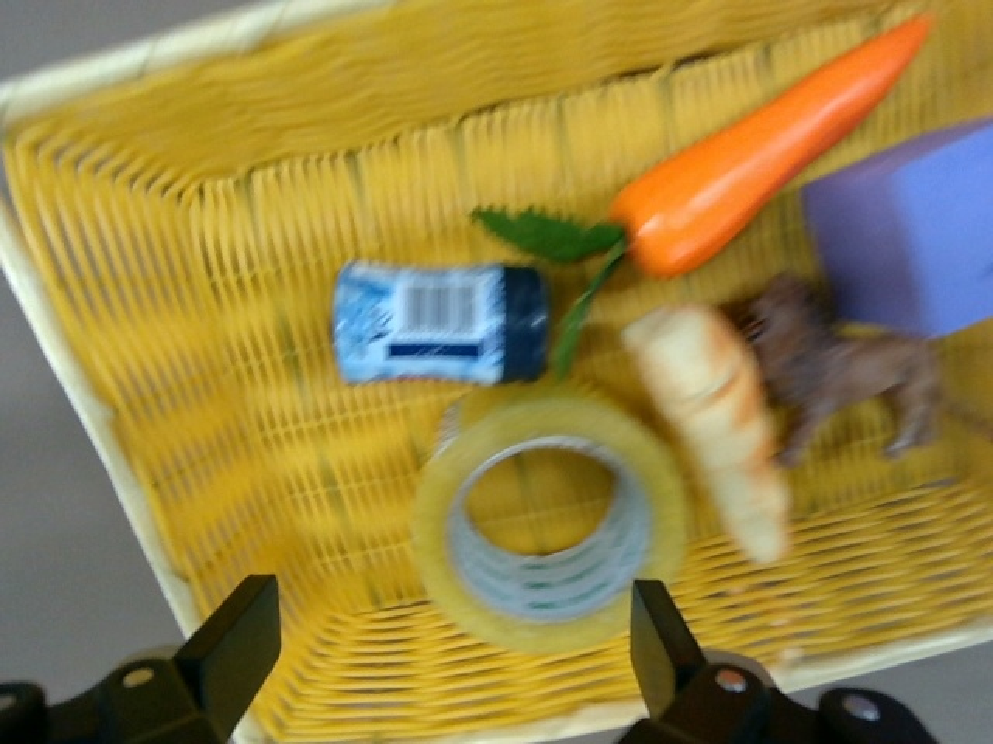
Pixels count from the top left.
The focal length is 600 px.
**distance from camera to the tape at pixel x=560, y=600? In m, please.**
0.261 m

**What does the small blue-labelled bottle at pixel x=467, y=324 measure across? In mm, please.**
40 mm

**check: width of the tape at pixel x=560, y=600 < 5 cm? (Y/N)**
N

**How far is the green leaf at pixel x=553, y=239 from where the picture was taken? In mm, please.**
236 mm

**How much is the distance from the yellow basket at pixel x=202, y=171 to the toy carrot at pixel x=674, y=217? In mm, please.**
179 mm

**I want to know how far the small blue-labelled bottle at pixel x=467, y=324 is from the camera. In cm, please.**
21.6 cm

